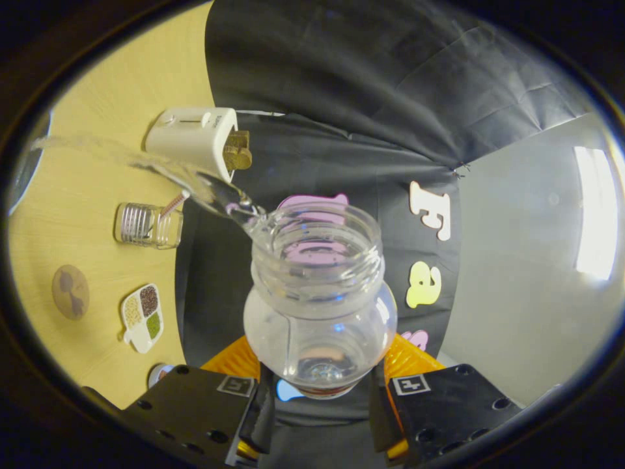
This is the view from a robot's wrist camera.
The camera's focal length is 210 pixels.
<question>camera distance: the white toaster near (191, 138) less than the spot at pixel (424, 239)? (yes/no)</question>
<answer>yes</answer>
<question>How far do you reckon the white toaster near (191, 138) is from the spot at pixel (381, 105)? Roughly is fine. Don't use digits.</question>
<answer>seventy-eight centimetres</answer>
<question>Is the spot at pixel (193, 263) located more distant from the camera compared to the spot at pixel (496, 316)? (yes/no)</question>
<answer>no</answer>
